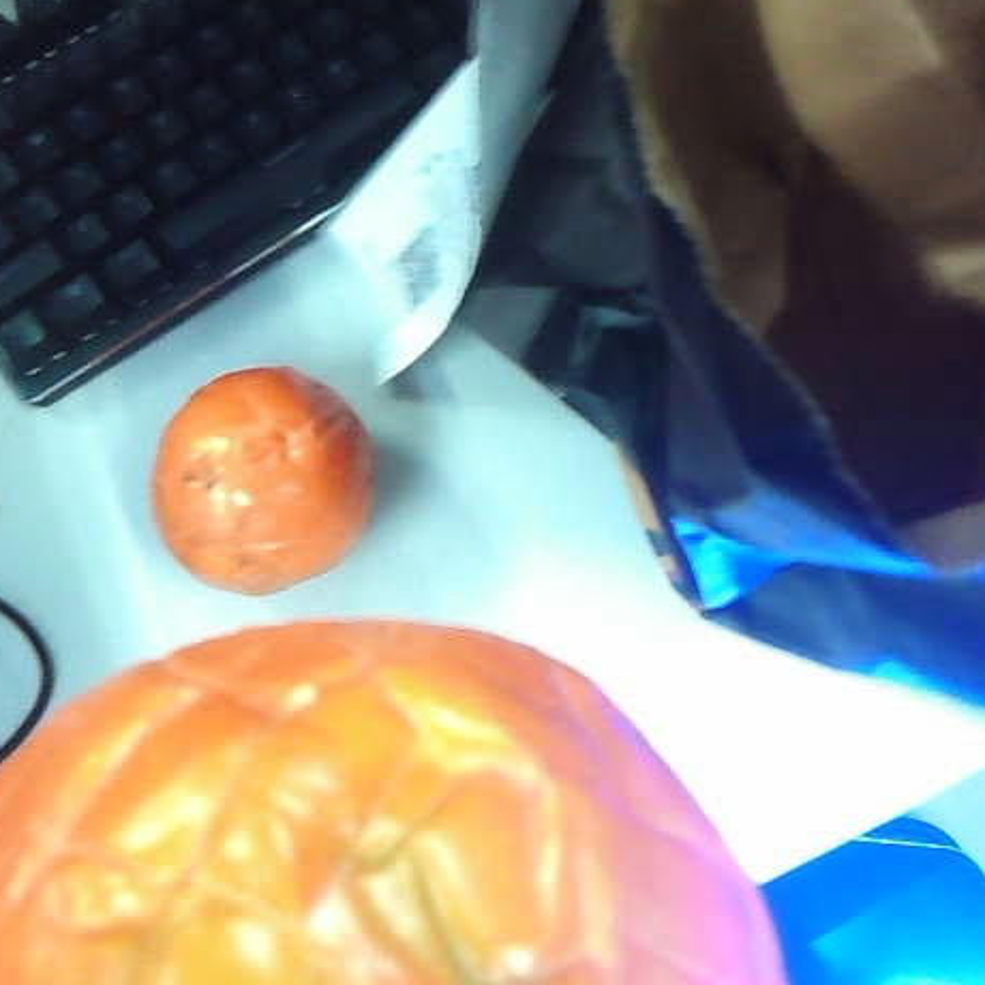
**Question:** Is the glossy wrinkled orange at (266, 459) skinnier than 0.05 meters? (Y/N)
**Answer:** N.

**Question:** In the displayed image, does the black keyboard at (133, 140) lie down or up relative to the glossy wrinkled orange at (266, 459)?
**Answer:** up

